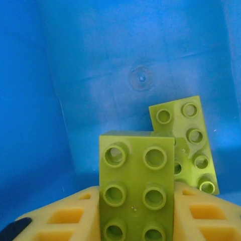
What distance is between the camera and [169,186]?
7.7 centimetres

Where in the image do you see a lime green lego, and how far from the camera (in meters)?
[136,185], 0.079 meters

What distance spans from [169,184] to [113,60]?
9.6cm

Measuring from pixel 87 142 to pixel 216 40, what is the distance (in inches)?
4.52

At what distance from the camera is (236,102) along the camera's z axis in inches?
5.02

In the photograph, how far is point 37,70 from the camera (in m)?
0.130

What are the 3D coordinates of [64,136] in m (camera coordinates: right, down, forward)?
(-0.041, 0.012, 0.146)

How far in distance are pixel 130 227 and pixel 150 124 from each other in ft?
0.241

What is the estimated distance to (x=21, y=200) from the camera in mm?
96

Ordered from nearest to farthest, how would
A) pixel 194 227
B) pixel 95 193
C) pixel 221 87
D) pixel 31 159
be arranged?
pixel 194 227 < pixel 95 193 < pixel 31 159 < pixel 221 87

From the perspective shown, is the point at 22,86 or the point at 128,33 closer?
the point at 22,86

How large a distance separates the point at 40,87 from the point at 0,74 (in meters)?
0.031

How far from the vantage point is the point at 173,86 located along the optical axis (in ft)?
0.444

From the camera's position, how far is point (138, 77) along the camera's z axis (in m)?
0.138

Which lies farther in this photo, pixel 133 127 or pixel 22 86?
pixel 133 127

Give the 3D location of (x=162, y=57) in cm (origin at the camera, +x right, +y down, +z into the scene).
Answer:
(2.9, -4.3, 13.5)

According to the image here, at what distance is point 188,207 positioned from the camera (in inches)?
2.67

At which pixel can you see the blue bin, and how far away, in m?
(123, 64), 0.139 m

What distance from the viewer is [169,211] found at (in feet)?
0.248
